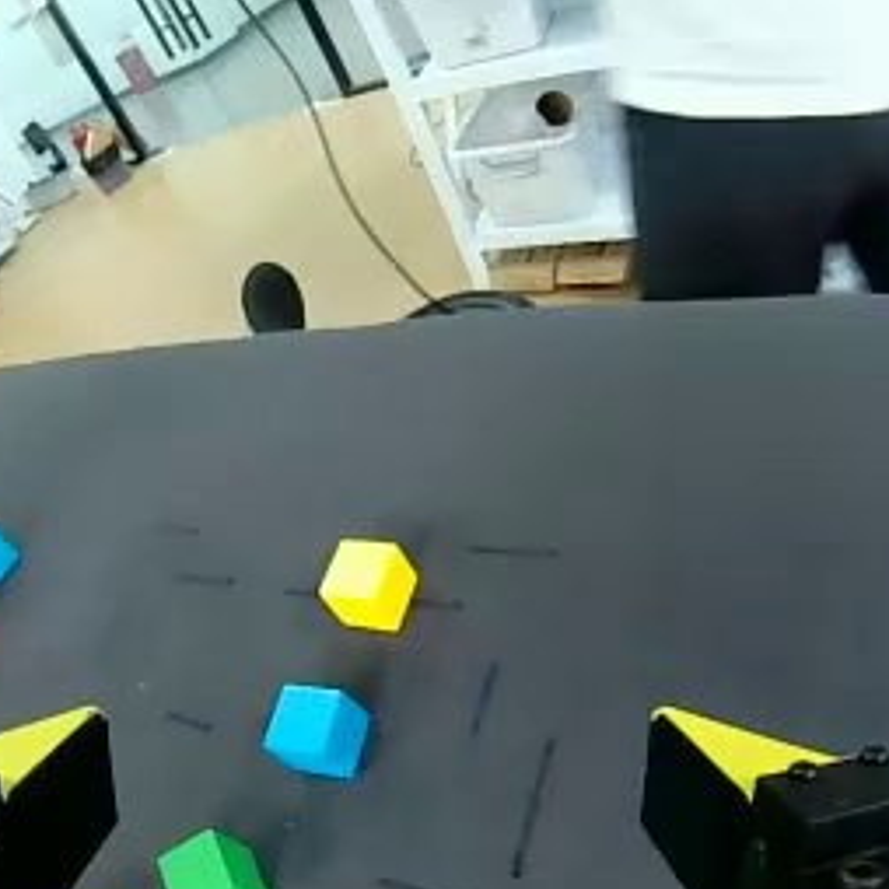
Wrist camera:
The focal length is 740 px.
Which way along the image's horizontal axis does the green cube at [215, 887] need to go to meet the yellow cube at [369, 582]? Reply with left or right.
right

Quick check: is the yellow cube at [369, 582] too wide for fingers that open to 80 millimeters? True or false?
false

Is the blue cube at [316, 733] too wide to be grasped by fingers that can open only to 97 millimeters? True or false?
false

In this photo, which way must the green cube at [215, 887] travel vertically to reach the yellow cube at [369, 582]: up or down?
up

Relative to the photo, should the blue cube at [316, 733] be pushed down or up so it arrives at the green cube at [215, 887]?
down

